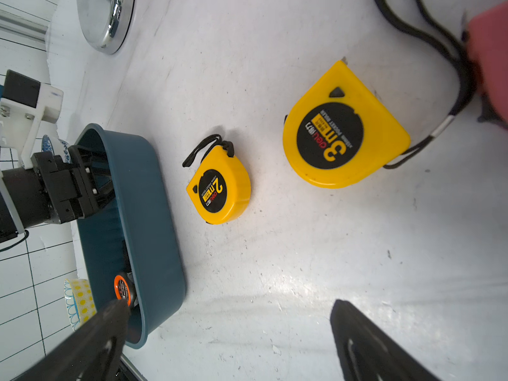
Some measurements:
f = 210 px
(1) gripper has to go left to reach the yellow tape measure seen at (342, 137)? Reply YES or NO.
Solution: NO
(2) Where is the dark teal storage box seen at (135, 218) left-right relative to the gripper fingers, and how far? Round it. Use a full sentence.
Solution: Centering the tool tip on the dark teal storage box seen at (135, 218) calls for a sideways translation of 10 centimetres to the left.
(3) Along the gripper's forward direction, how far do the fingertips have left to the yellow tape measure seen at (342, 137)? Round it. Use a full sentence.
Solution: Projected onto the approach axis, the distance from the fingertips to the yellow tape measure seen at (342, 137) comes to 5 centimetres.
(4) Measured only along the gripper's pointing direction, how far away from the fingertips is the dark teal storage box seen at (135, 218)? Round it. Use a full sentence.
Solution: The remaining forward travel before the fingers are even with the dark teal storage box seen at (135, 218) is 13 centimetres.
(5) In the end effector frame, what up/down move lines me up with the yellow tape measure seen at (342, 137)? Round it. Use a full sentence.
Solution: Viewed through the wrist-mounted camera, the yellow tape measure seen at (342, 137) is displaced vertically from the gripper's boresight by 6 centimetres up.
